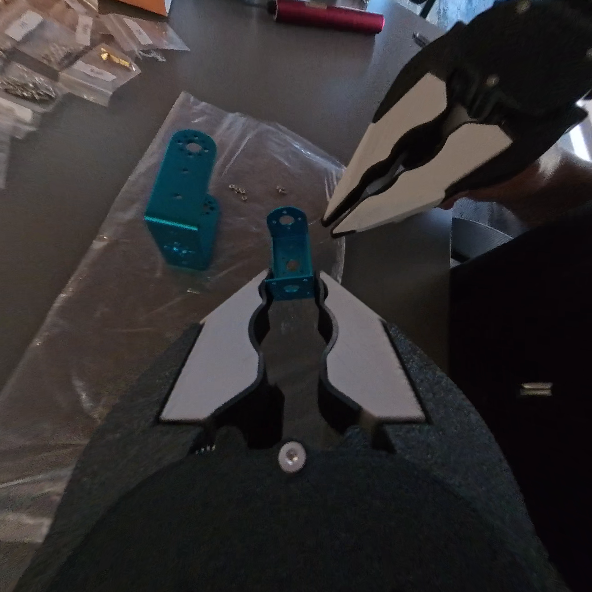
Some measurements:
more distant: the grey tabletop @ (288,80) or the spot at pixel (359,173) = The grey tabletop @ (288,80)
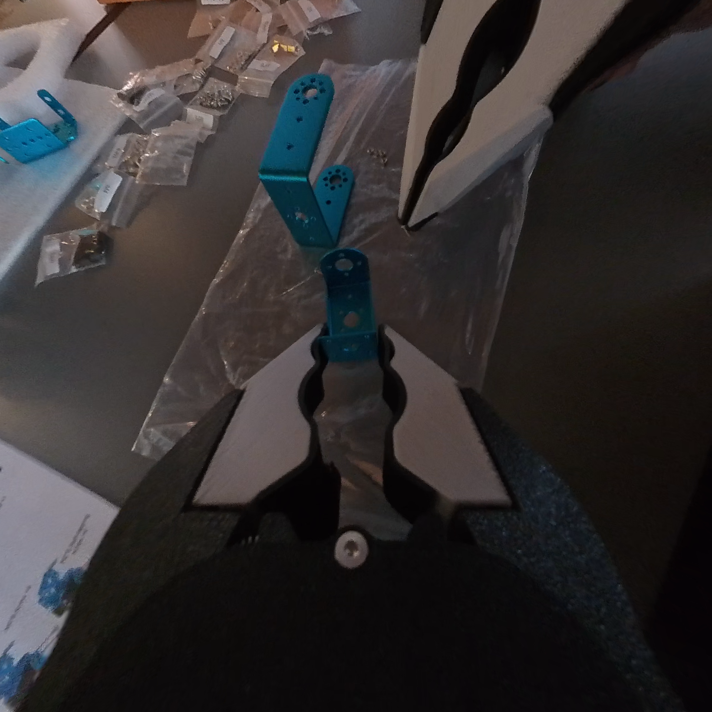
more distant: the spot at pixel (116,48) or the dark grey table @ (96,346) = The spot at pixel (116,48)
